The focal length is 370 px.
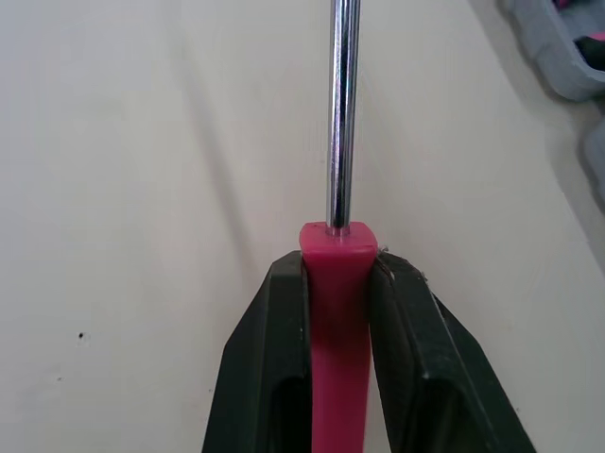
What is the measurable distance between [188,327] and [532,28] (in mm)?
185

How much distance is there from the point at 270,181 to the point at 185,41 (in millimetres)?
73

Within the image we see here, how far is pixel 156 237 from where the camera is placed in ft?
0.46

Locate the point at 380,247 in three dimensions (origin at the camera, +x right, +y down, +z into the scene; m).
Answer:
(0.029, 0.007, 0.143)

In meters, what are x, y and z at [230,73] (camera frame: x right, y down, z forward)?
(-0.031, -0.066, 0.156)

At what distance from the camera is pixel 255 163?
0.15 meters

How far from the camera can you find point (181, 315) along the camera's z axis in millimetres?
135

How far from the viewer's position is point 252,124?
0.15 metres

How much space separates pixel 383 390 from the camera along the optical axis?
78 millimetres

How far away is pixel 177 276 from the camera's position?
0.453ft

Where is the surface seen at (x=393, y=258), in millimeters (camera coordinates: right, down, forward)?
(21, 7, 87)

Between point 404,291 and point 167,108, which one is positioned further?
point 167,108

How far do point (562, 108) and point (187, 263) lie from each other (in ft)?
0.55

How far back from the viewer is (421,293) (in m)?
0.07

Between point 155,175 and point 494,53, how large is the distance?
153 millimetres

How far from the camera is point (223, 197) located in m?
0.14

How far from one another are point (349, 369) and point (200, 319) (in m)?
0.06

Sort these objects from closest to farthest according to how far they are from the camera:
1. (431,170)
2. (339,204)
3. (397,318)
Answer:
(397,318) < (339,204) < (431,170)

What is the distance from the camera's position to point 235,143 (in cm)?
15.0

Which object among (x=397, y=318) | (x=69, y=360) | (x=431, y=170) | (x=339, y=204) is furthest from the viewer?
(x=431, y=170)

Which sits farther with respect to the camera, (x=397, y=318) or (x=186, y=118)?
(x=186, y=118)

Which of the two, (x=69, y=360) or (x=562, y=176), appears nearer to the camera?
(x=69, y=360)
